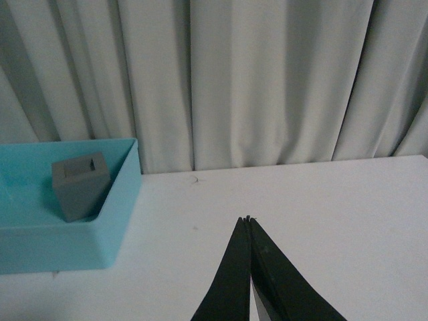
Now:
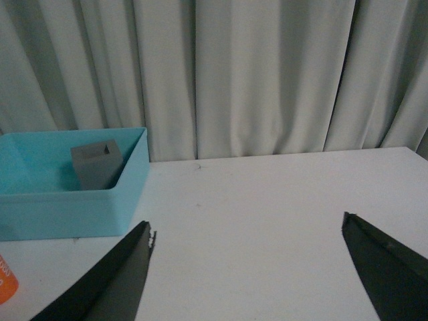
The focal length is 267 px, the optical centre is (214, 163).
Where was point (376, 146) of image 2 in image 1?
[389, 153]
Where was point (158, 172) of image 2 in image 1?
[151, 186]
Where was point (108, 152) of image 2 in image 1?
[93, 168]
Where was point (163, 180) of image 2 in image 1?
[156, 196]
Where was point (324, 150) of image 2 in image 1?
[332, 159]
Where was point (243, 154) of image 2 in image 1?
[244, 164]
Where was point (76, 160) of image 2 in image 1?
[56, 179]
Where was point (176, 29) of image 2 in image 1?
[168, 27]
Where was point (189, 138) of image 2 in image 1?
[185, 148]
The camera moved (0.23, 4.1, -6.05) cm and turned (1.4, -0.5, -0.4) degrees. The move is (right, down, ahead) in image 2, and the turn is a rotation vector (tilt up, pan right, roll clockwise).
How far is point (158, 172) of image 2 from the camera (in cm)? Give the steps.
Match in image 1: (151, 186)
Lens distortion: small
With the camera's turn undone = (151, 186) rotated by (-1.4, 0.5, 0.4) degrees = (153, 192)
Parallax in y = 192 - 172 = 20 px
Pixels from centre = 192 - 163 = 29 px
Depth = (focal length * move down - pixels from centre * move ahead) / parallax = (267 * 4.1 - 29 * (-6.05)) / 20 = (1094.7 - (-175.45)) / 20 = 1270.15 / 20 = 63.5 cm
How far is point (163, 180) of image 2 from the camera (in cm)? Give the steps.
Match in image 1: (156, 196)
Lens distortion: small
With the camera's turn undone = (156, 196) rotated by (-1.4, 0.5, 0.4) degrees = (158, 202)
Parallax in y = 202 - 180 = 22 px
Pixels from centre = 202 - 163 = 39 px
Depth = (focal length * move down - pixels from centre * move ahead) / parallax = (267 * 4.1 - 39 * (-6.05)) / 22 = (1094.7 - (-235.95)) / 22 = 1330.65 / 22 = 60.5 cm
